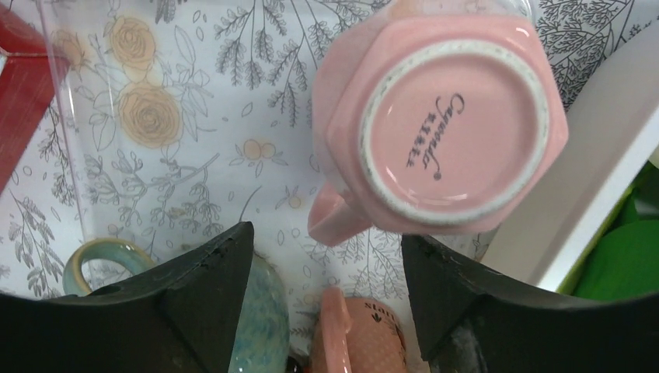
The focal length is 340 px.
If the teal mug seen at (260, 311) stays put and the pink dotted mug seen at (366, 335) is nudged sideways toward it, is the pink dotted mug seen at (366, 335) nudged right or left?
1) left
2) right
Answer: 1
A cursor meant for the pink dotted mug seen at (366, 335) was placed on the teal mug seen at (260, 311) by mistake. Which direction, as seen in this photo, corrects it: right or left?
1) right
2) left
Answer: 1
